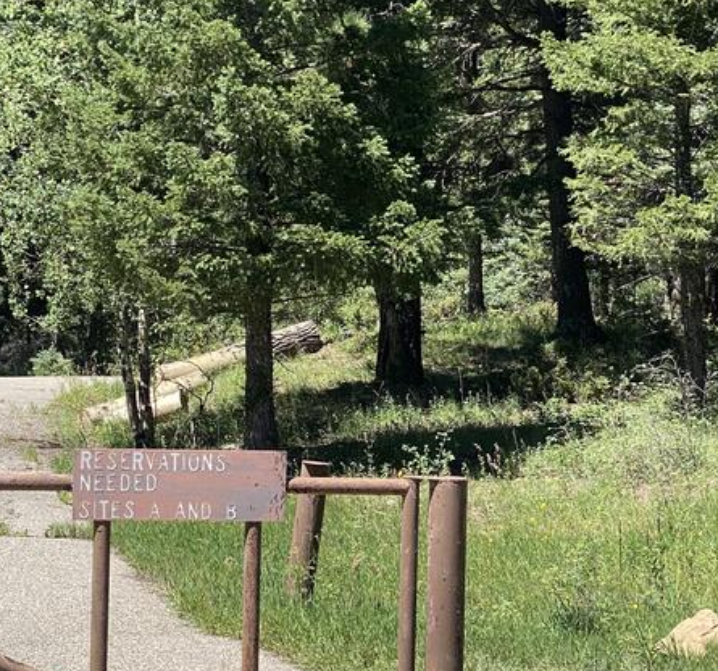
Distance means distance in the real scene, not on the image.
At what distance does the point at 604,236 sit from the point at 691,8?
339 centimetres

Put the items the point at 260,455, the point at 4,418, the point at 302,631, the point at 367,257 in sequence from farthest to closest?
the point at 4,418 → the point at 367,257 → the point at 302,631 → the point at 260,455

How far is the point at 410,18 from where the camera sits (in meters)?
17.1

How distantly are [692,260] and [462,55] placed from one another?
7.97 meters

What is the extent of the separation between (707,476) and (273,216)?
6361mm

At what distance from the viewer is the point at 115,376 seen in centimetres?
2909

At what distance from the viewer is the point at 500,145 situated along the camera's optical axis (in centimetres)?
2640

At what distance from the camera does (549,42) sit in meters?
20.0

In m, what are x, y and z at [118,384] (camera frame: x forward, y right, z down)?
(27.92, -5.03, 1.03)

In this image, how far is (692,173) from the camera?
19.1 meters

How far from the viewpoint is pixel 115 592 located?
9.53 m

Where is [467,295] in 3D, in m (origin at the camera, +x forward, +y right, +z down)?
(39.68, 3.21, -1.17)

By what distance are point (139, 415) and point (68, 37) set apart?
524cm

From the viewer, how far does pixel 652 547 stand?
9.73 metres

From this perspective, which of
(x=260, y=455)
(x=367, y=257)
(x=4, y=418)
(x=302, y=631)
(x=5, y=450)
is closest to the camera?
(x=260, y=455)

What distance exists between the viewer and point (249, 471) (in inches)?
245

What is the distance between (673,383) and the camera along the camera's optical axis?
19068 mm

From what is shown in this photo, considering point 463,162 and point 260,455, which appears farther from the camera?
point 463,162

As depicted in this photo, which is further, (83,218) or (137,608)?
(83,218)

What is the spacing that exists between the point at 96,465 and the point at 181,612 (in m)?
2.92

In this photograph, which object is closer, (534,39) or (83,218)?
(83,218)

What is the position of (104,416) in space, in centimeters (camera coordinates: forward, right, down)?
(2312, -442, 141)

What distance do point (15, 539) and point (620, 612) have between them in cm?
598
